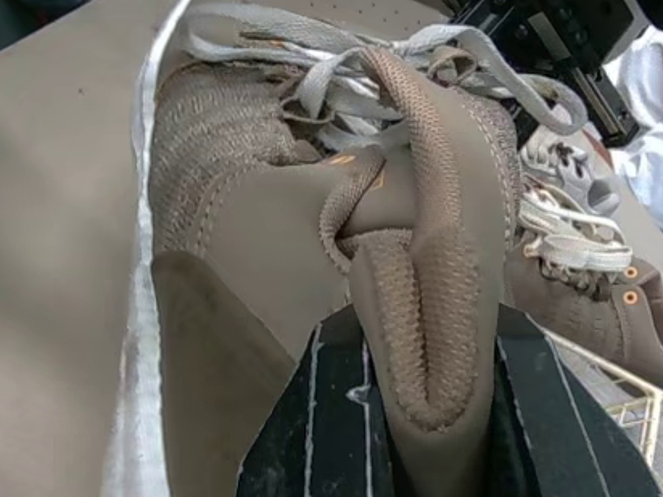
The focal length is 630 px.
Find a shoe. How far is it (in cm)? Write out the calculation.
Pixel: (575, 277)
Endpoints: (579, 344), (633, 256)
Size in the image = sqrt((633 - 579)^2 + (344 - 256)^2) = 103 px
True size: about 6.3 cm
Depth = focal length * true size / size in the image = 630 * 6.3 / 103 = 38.5 cm
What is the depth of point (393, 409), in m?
0.065
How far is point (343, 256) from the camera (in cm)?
10.5
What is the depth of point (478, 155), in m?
0.105
